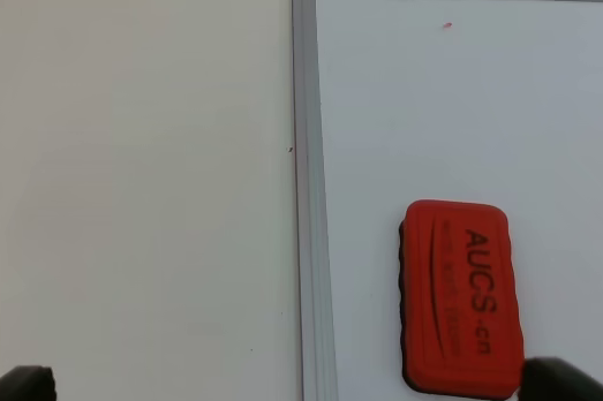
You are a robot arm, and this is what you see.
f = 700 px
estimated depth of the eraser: 14.7 in
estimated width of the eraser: 2.4 in
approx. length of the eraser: 4.3 in
